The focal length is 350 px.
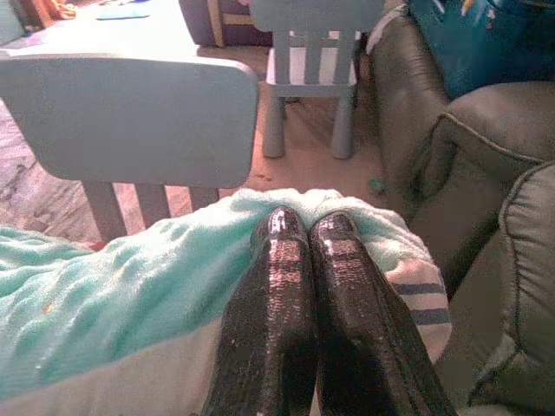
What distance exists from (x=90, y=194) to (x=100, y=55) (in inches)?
9.55

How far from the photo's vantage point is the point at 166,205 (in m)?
0.61

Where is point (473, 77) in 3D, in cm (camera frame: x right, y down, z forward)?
(35.4, -24.3, 64.0)

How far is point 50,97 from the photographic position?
1.632 ft

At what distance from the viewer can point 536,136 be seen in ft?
1.49

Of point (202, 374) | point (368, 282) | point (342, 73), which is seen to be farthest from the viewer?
point (342, 73)

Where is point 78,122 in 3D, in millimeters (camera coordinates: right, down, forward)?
(-300, -129, 517)

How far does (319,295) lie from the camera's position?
0.230ft

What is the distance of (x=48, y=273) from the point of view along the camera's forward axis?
0.478 feet

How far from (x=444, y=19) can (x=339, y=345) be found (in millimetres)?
923

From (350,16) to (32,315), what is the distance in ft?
3.42

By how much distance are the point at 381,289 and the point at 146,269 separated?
7.6cm

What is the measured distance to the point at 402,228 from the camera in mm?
118

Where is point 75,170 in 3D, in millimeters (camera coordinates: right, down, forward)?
(-337, -64, 571)

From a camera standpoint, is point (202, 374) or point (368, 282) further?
point (202, 374)

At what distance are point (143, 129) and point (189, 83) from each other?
0.347ft

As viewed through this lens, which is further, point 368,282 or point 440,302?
point 440,302

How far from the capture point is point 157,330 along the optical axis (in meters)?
0.10

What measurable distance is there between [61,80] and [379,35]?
3.300 ft

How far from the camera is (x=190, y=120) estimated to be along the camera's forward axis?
1.642 ft

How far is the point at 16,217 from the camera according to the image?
1159 mm

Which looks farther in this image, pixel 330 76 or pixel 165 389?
pixel 330 76

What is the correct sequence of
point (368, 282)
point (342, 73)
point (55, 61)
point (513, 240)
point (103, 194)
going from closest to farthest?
point (368, 282) → point (513, 240) → point (55, 61) → point (103, 194) → point (342, 73)
